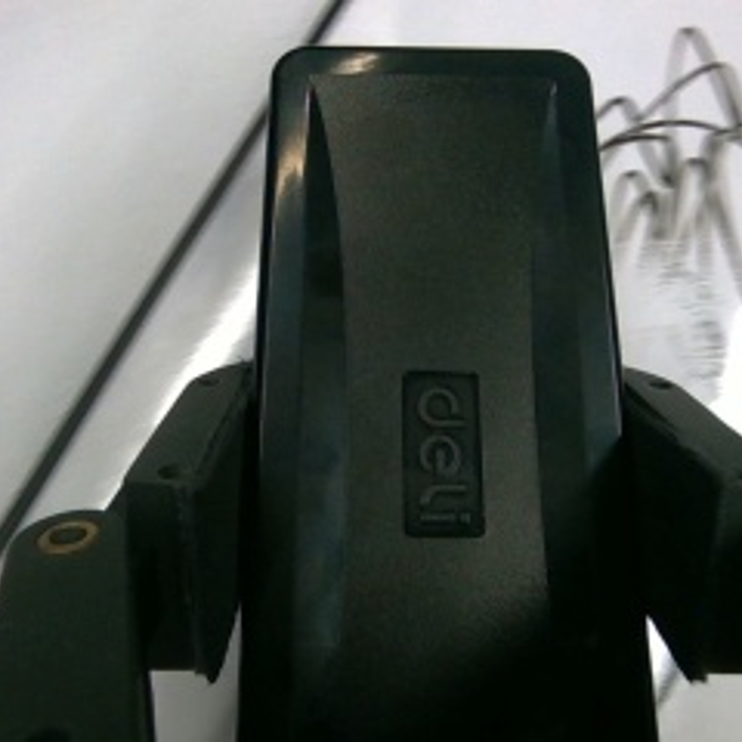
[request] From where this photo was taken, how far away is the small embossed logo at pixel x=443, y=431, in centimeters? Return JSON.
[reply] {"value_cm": 7.8}
